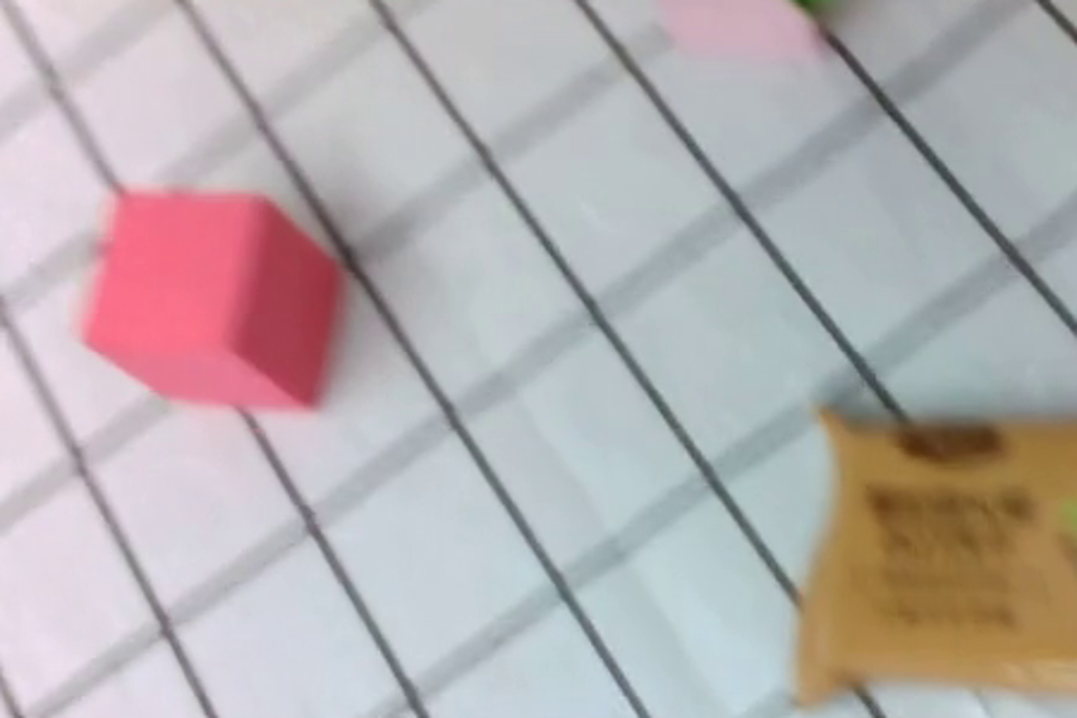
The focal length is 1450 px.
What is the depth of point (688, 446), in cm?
31.3
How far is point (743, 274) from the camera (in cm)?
32.0
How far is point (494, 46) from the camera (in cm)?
34.6
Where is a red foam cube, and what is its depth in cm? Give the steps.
Pixel: (216, 302)
Opposite edges: (192, 400), (241, 195)
Span in the image = sqrt((241 - 192)^2 + (400 - 195)^2) = 211 px
True span ≈ 4.7 cm
Distance from the camera = focal length * true span / span in the image = 1450 * 4.7 / 211 = 32.3 cm
